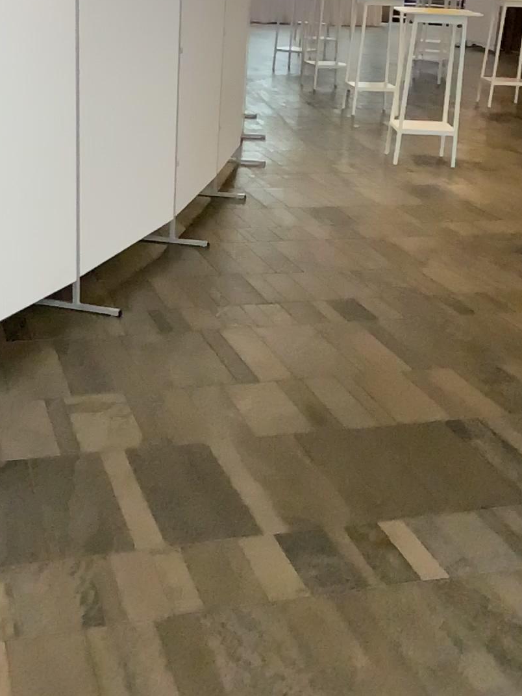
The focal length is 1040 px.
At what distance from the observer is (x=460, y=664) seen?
8.07 feet

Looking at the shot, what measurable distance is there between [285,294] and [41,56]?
1626mm

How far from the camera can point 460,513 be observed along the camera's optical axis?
3132mm

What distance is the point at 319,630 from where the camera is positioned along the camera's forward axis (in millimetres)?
2553

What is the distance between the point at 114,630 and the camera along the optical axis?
2.51m

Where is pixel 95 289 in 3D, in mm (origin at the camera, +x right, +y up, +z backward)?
(-781, 276, -4869)

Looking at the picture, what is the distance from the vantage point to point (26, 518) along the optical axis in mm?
2960

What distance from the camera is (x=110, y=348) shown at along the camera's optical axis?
13.9 ft

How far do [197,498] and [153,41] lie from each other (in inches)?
105

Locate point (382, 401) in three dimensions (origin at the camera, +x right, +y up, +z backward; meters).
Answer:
(0.45, -0.20, -3.88)

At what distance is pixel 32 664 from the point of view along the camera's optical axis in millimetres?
2373

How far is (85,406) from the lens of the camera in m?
3.69

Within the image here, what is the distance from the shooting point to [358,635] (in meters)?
2.55

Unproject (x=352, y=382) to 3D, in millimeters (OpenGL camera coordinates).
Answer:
(357, -132, -4039)
